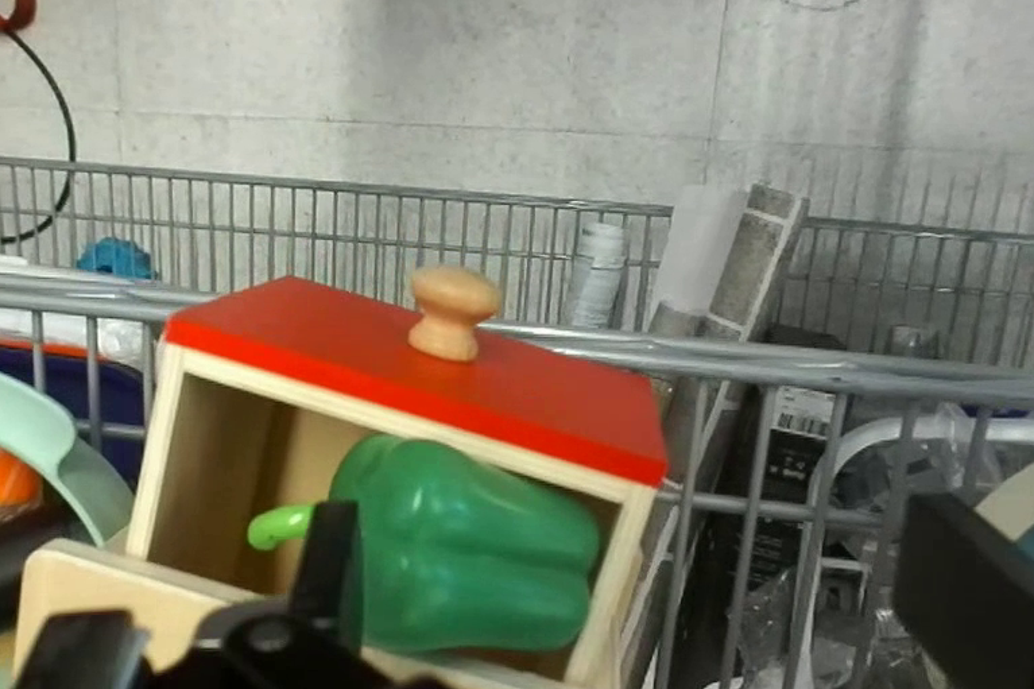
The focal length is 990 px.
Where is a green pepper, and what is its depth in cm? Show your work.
Location: (479, 541)
Edges: (447, 647), (472, 460)
Size in pixels = sqrt((472 - 447)^2 + (647 - 460)^2) = 189 px
Actual size ≈ 3.7 cm
Distance from the camera = focal length * actual size / size in pixels = 990 * 3.7 / 189 = 19.4 cm
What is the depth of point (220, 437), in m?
0.237
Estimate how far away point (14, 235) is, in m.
1.057
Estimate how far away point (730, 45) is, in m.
0.907
